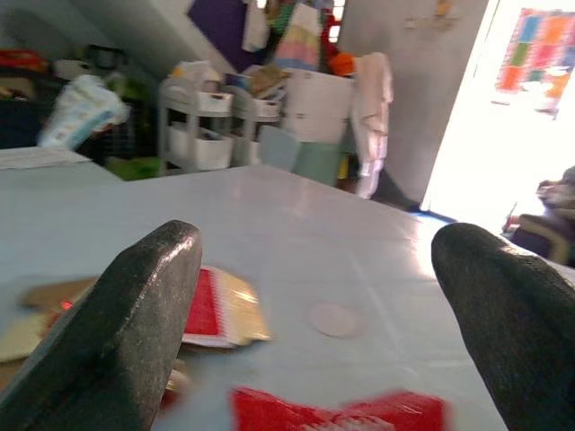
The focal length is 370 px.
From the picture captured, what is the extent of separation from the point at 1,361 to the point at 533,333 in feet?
0.833

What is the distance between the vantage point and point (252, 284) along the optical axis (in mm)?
343

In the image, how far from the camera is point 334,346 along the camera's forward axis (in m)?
0.280

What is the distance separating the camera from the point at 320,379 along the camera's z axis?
9.64 inches

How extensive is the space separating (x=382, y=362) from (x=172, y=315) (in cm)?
23.4

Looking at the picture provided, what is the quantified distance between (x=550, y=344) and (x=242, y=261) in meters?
0.332

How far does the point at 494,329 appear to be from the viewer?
0.075 metres

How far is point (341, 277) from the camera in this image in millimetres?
387

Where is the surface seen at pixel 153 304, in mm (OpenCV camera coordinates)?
(-26, 18, 69)

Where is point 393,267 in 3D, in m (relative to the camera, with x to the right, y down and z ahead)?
(0.128, 0.067, 0.435)

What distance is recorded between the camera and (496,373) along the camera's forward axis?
0.075 m

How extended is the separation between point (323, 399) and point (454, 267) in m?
0.174

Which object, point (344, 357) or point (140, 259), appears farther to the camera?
point (344, 357)

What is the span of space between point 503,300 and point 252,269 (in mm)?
310

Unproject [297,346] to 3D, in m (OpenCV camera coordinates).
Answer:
(0.008, 0.102, 0.273)

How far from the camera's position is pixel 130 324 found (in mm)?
61

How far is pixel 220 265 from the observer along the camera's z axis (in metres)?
0.367

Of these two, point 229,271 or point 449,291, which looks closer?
point 449,291

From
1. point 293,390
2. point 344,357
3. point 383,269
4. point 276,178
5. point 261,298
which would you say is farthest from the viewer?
point 276,178

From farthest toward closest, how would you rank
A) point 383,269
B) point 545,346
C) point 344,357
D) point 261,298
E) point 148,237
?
point 383,269 > point 261,298 > point 344,357 > point 148,237 > point 545,346

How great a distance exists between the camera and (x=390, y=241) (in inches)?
20.11

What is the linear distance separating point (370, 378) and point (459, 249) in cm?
19.9

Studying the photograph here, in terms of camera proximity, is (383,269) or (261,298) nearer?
(261,298)
